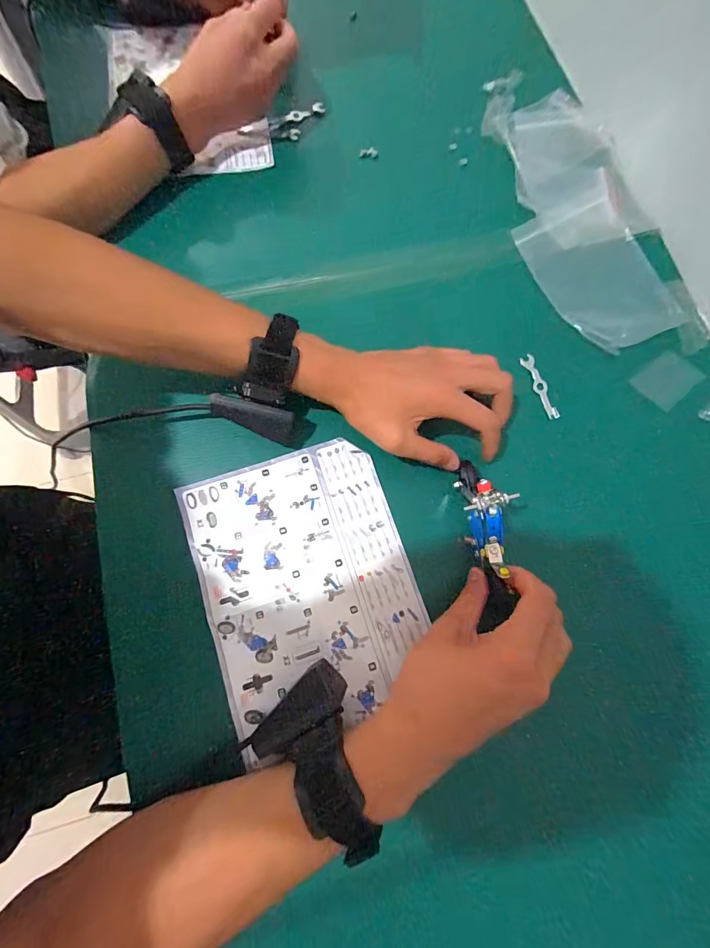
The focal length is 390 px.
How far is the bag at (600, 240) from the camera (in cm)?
41.4
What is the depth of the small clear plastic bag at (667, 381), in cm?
37.8
